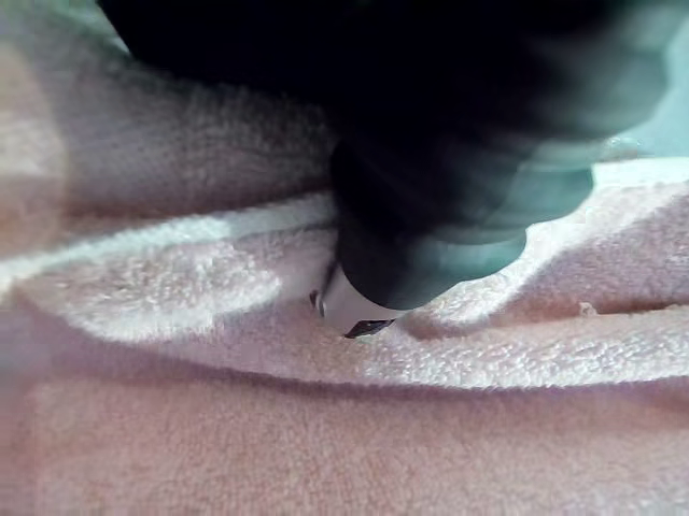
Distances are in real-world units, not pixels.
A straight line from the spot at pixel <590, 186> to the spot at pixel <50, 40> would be 16.3 cm long.
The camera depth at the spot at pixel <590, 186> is 6.2 cm.
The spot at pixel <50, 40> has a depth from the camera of 10.4 cm.
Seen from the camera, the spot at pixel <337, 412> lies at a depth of 11.1 cm.
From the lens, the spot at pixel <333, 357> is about 10.8 cm away.
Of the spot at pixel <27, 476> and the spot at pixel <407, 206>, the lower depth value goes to the spot at pixel <407, 206>.
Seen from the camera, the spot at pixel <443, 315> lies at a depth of 10.4 cm.
